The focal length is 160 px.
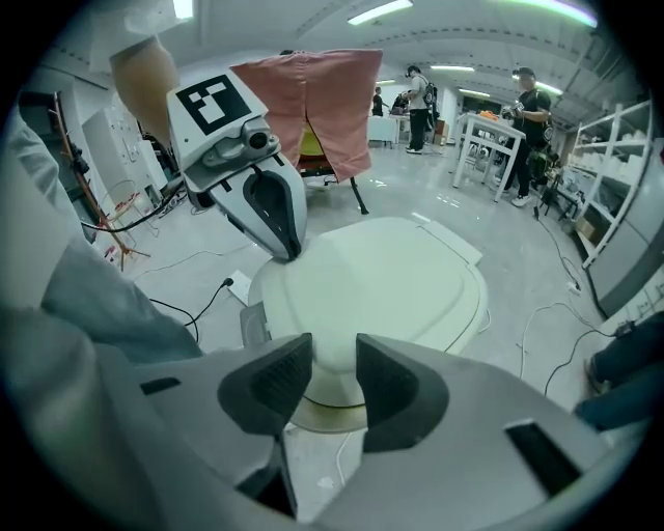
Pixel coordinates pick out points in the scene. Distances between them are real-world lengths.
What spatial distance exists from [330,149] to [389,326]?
80.3 centimetres

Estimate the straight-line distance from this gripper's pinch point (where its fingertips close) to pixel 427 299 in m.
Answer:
0.089

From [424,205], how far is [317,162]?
886 millimetres

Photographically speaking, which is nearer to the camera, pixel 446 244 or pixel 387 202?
pixel 446 244

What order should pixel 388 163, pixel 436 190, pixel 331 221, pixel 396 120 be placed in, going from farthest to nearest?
pixel 396 120 → pixel 388 163 → pixel 436 190 → pixel 331 221

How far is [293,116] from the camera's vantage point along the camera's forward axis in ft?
1.701

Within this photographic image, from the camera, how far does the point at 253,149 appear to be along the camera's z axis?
123mm

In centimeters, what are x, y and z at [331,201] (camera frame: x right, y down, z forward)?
(-3.6, -45.4, 119.8)

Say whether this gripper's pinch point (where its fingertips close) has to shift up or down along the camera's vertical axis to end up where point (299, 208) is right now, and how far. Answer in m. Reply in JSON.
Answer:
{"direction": "up", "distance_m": 0.109}

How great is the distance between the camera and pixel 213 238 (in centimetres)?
96.0

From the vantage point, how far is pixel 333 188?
4.503ft

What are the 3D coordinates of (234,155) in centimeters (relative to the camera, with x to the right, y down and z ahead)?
(-9.4, -9.6, 11.4)

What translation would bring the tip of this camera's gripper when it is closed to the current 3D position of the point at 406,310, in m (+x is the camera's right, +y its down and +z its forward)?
(0.064, -0.011, 0.011)

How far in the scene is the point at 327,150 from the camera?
66.3cm

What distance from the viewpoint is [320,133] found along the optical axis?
592mm

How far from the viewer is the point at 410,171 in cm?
175.3

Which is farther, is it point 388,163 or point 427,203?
point 388,163

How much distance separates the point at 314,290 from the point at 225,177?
0.451 feet

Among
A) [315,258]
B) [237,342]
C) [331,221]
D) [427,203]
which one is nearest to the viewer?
[315,258]

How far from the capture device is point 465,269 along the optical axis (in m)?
0.161

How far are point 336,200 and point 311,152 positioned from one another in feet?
1.400

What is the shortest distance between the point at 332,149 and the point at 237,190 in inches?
28.28

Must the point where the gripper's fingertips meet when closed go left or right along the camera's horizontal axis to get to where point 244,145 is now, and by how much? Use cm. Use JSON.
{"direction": "left", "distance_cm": 8.0}

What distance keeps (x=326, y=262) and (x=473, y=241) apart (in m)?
1.105

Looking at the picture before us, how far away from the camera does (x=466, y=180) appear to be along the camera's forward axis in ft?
5.305

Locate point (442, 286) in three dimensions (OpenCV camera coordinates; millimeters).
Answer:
(98, 26, 127)

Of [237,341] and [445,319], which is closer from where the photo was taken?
[445,319]
